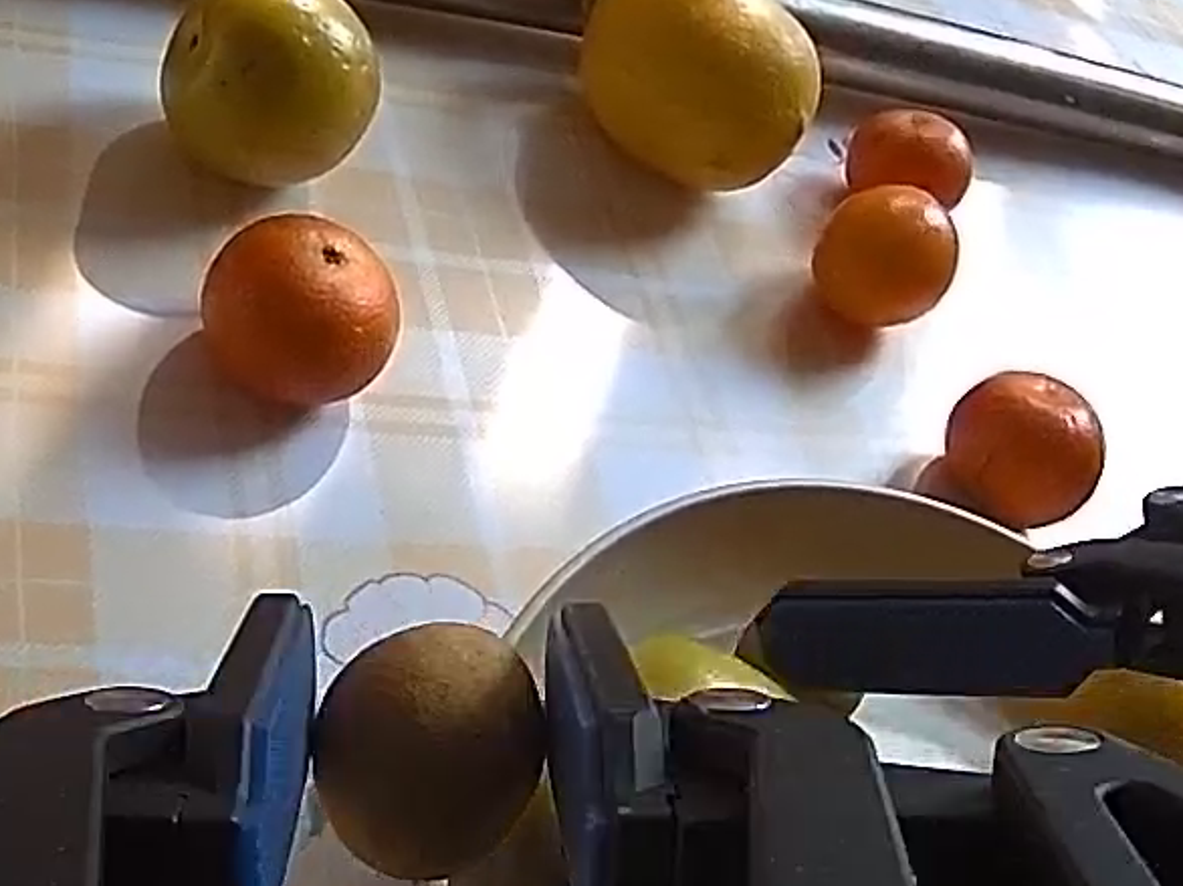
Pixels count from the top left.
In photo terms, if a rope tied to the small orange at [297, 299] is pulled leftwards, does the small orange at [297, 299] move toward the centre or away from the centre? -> away from the centre
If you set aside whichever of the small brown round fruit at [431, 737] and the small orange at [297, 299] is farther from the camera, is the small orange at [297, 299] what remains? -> no
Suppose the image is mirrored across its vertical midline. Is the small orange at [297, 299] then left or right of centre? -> right
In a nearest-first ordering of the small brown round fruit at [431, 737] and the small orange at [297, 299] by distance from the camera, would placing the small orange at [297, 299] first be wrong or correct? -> wrong
